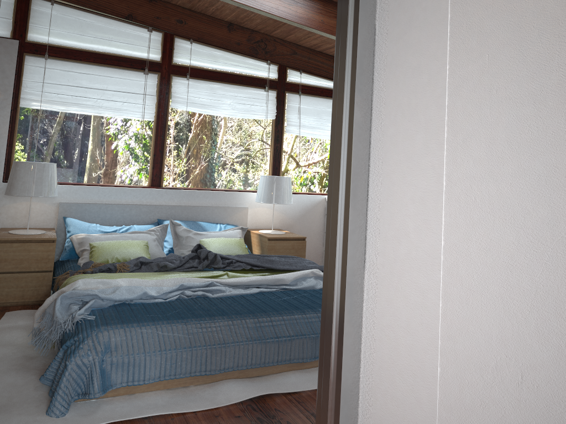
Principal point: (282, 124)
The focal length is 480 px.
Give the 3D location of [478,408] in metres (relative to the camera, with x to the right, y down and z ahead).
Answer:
(0.32, 0.46, 0.78)

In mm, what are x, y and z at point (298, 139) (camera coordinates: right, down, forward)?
(188, 177, 5764)

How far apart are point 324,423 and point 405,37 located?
0.86 meters

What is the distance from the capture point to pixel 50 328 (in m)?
2.65

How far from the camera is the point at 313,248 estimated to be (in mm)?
5600

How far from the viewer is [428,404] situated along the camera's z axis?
0.88m

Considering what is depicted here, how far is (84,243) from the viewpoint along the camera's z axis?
4.03 meters

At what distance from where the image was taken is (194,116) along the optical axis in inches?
205

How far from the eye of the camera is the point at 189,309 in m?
2.87

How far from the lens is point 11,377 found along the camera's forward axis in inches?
95.8

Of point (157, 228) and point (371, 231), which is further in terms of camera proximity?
point (157, 228)

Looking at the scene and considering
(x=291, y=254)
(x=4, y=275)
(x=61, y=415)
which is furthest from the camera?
(x=291, y=254)

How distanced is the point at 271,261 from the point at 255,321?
39.8 inches

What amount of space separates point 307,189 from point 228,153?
1090 mm

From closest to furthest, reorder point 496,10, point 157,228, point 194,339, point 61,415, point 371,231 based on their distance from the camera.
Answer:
point 496,10, point 371,231, point 61,415, point 194,339, point 157,228

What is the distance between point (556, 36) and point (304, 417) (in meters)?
2.20

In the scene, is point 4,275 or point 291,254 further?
point 291,254

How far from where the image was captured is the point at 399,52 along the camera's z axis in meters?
1.05

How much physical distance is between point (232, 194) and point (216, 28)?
185 centimetres

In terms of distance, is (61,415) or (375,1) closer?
(375,1)

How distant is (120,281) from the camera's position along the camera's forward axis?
3.06 meters

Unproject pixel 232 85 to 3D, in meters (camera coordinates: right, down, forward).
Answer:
(-0.57, -0.43, 5.40)

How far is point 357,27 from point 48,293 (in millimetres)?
3697
